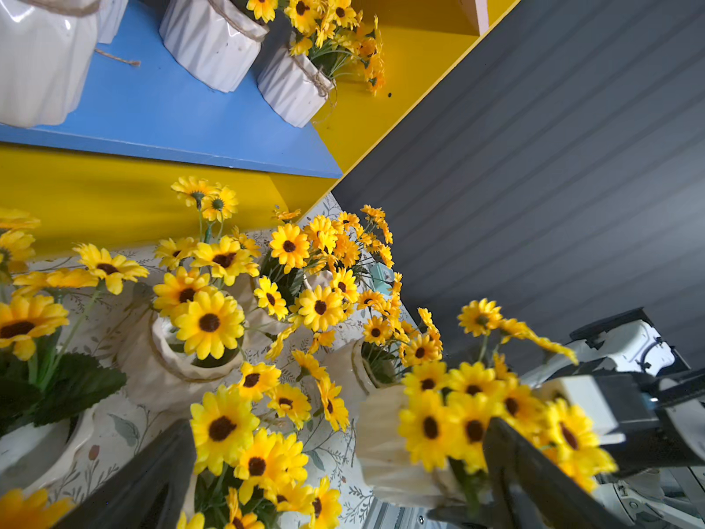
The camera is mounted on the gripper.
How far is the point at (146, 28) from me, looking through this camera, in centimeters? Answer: Approx. 29.2cm
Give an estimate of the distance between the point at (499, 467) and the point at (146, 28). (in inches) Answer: Approx. 16.9in
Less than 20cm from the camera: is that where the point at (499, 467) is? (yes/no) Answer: Yes
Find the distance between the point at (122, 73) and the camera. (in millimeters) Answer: Approx. 237mm
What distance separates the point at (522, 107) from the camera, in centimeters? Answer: Approx. 65.3cm
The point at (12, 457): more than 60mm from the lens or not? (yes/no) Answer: Yes
